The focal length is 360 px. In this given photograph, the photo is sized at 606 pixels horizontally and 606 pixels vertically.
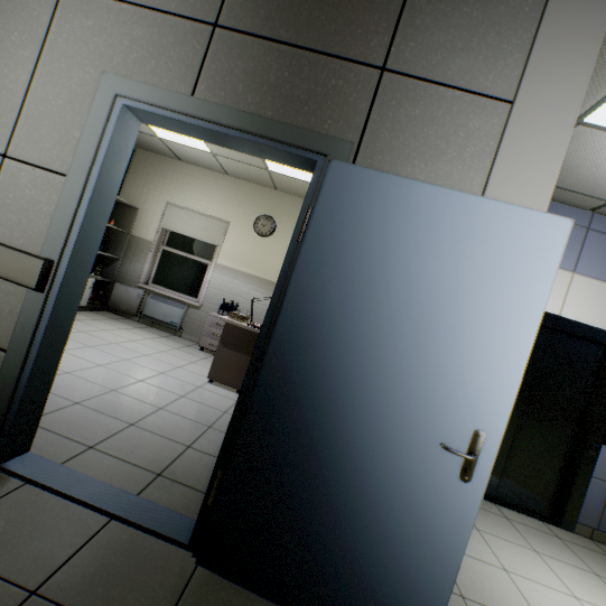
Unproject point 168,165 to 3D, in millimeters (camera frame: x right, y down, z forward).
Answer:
(-2695, -2758, 7098)

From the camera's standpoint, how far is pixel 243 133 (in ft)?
6.04

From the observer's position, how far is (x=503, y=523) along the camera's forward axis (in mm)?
3429

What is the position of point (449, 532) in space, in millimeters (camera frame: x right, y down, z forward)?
(617, 968, 1531)

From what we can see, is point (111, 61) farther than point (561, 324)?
No

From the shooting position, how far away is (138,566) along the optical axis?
161 cm

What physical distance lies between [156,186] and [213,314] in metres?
2.96

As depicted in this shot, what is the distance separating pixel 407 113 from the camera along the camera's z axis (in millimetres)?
1793

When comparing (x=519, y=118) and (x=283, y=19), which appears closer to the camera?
(x=519, y=118)

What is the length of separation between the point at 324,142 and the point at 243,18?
820 millimetres

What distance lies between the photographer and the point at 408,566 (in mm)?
1549

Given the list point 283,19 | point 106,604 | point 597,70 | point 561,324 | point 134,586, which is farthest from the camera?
point 561,324

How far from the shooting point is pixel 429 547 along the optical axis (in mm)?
1540

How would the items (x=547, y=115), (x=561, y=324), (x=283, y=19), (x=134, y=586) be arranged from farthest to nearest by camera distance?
(x=561, y=324) → (x=283, y=19) → (x=547, y=115) → (x=134, y=586)

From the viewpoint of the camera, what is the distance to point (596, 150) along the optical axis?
116 inches

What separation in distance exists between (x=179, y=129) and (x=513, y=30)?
1778mm

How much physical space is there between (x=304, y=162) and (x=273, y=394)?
120 cm

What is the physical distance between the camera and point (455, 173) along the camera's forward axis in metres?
1.77

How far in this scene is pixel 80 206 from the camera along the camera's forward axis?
189 centimetres

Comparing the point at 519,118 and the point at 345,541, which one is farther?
the point at 519,118

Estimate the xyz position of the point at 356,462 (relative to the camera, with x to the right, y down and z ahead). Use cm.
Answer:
(24, 71, 161)

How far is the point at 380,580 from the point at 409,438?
0.62 metres

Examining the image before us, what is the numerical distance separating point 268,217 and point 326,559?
236 inches
